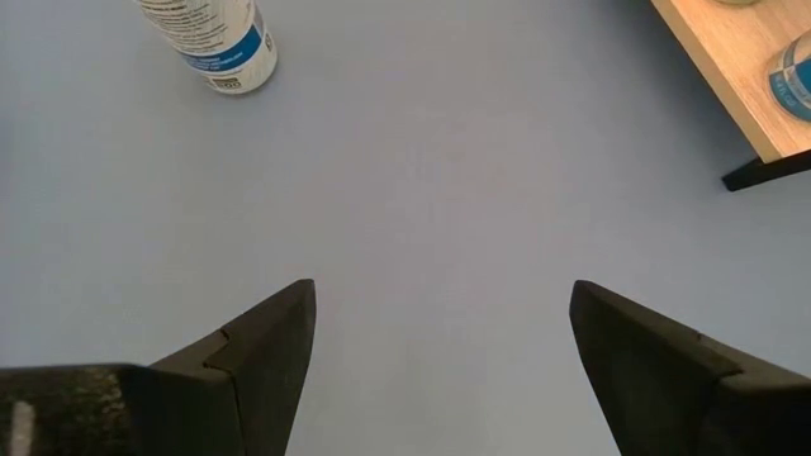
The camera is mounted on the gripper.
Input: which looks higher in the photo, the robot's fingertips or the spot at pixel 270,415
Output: The robot's fingertips
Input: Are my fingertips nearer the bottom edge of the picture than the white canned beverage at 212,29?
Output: Yes
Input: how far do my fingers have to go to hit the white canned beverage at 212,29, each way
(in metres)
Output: Left by 0.116 meters, up by 0.080 meters, forward by 0.142 meters
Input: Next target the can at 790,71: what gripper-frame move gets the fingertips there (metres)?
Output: Right by 0.201 meters, up by 0.059 meters, forward by 0.149 meters
